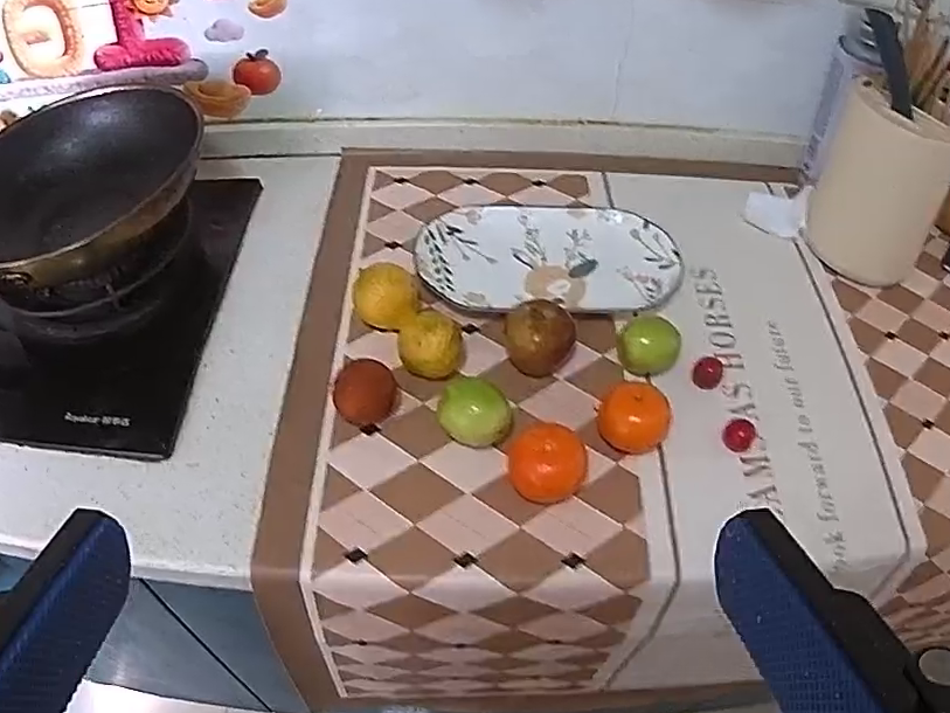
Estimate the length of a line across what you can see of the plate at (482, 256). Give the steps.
Physical size ≈ 28.7 cm
Opposite edges: (412, 255), (681, 261)
Apparent size = √((681 − 412)² + (261 − 255)²) = 269 px
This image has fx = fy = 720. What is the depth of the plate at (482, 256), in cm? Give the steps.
Distance from the camera = focal length × physical size ÷ apparent size = 720 × 28.7 ÷ 269 = 76.8 cm
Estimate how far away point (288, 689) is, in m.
0.845
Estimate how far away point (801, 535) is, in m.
0.522
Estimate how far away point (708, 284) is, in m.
0.735
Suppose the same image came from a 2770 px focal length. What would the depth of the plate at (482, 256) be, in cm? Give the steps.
Distance from the camera = focal length × physical size ÷ apparent size = 2770 × 28.7 ÷ 269 = 295.5 cm
